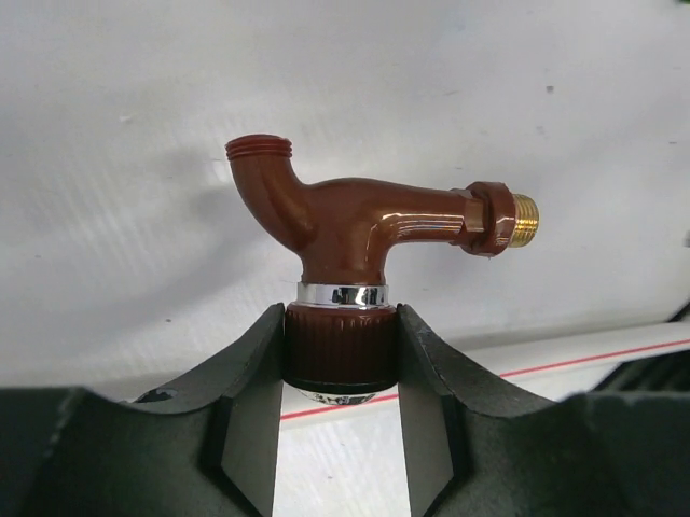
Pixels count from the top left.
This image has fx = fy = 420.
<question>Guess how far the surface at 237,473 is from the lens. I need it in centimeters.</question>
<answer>7.5 centimeters</answer>
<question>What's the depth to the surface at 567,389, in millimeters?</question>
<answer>344 millimeters</answer>
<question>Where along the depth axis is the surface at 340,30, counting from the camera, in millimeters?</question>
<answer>207 millimeters</answer>
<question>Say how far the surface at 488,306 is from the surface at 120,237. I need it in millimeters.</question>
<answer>224 millimeters</answer>
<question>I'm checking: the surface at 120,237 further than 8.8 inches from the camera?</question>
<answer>No</answer>
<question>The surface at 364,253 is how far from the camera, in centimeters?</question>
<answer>13.3 centimeters</answer>
